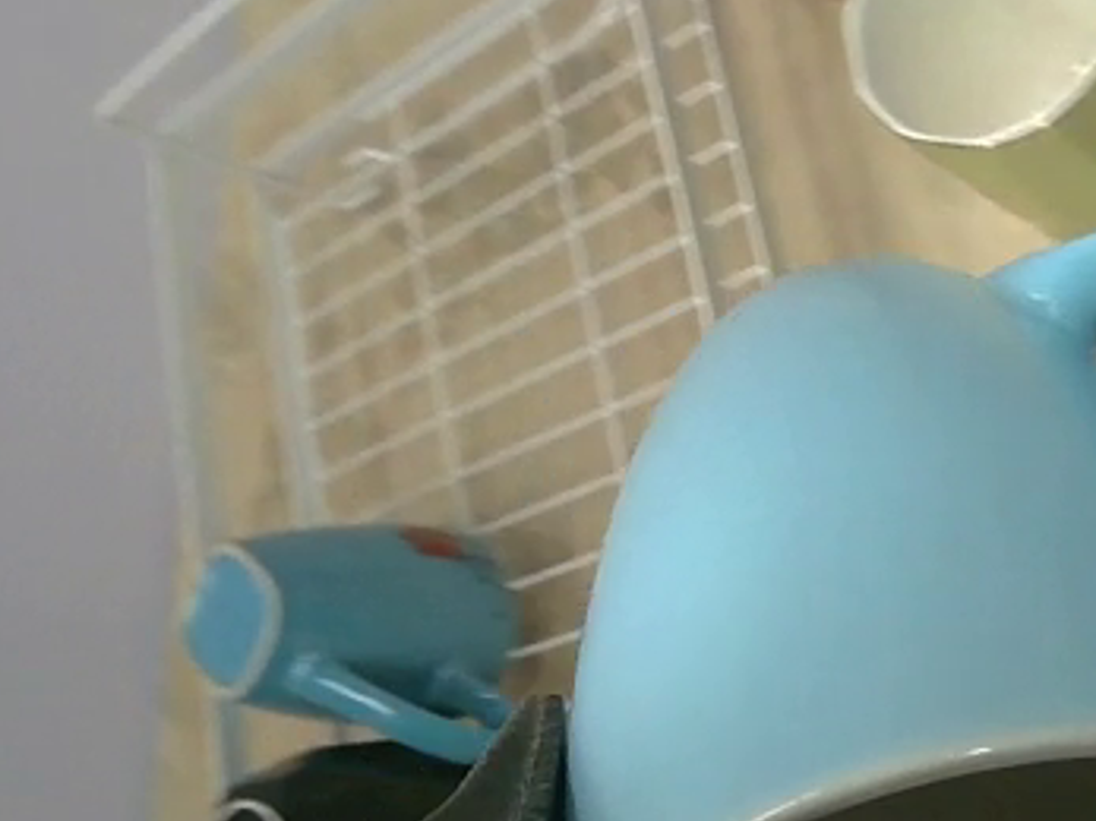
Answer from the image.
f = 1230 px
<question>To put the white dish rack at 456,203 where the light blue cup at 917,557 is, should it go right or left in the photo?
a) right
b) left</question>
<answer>a) right</answer>
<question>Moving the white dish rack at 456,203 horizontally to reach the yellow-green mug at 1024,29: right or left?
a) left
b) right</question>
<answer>b) right</answer>
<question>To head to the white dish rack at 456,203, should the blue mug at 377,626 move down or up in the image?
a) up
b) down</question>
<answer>a) up</answer>
